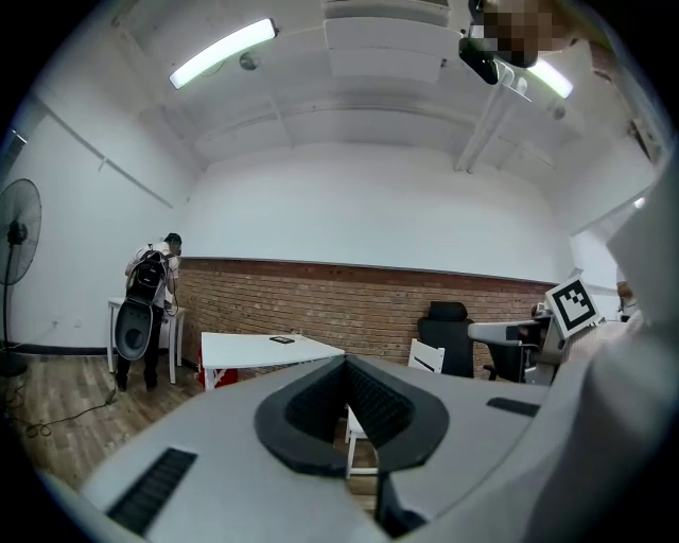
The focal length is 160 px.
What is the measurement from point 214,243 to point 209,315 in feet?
2.817

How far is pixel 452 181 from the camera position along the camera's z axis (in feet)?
4.894

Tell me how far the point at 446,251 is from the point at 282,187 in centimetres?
186.5

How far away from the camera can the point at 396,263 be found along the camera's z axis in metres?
1.348

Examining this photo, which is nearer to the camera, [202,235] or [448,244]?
[448,244]

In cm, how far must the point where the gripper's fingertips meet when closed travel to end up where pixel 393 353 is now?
142.9

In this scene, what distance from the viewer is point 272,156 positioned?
1840 mm

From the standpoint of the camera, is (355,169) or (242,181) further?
(242,181)

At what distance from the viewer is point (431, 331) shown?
46.32 inches

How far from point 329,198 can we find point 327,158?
0.660 m

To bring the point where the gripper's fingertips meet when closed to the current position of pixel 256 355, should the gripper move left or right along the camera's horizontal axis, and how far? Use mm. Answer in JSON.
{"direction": "left", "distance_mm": 434}

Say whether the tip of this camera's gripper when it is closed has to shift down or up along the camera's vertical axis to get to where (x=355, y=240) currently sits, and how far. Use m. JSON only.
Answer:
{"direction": "up", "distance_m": 0.349}

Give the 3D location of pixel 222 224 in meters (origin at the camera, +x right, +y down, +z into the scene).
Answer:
(-1.450, -0.593, 1.647)

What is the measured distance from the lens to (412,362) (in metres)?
0.962

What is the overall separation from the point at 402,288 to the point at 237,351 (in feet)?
4.435

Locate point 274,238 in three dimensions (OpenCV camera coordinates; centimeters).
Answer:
(-67.1, -34.9, 151.7)

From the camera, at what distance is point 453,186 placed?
1478 mm

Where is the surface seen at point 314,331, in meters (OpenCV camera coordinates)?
(-0.244, 0.539, 1.406)

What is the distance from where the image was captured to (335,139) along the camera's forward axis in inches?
68.87

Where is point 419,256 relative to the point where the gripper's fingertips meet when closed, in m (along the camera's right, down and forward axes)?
(0.692, -0.202, 1.232)

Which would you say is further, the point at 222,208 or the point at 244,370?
the point at 222,208

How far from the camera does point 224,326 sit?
149.5cm

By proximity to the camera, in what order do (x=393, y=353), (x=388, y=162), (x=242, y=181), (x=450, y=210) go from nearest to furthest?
(x=393, y=353) < (x=450, y=210) < (x=388, y=162) < (x=242, y=181)

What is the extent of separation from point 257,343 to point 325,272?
2.828ft

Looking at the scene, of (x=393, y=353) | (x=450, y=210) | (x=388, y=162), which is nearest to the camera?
(x=393, y=353)

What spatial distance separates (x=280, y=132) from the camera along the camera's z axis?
1639mm

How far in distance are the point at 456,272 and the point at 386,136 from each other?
1812 millimetres
